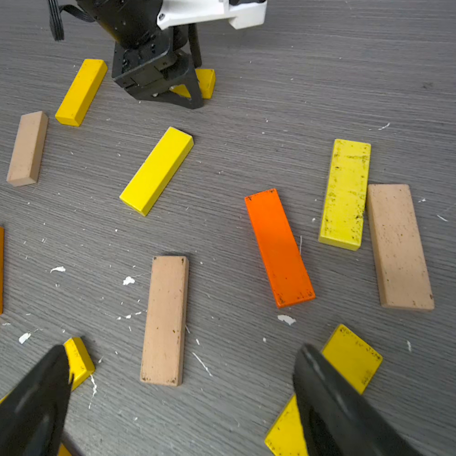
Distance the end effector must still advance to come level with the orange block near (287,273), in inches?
About 5 in
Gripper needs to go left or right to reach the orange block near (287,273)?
Right
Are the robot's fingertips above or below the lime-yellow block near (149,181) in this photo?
Below
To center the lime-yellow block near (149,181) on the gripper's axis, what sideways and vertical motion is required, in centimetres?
Left 4 cm; down 5 cm
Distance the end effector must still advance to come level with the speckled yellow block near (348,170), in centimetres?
About 18 cm
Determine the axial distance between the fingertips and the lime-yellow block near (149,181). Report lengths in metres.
About 0.21 m
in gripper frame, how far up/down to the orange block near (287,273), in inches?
Down 3 in
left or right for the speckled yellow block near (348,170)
Right
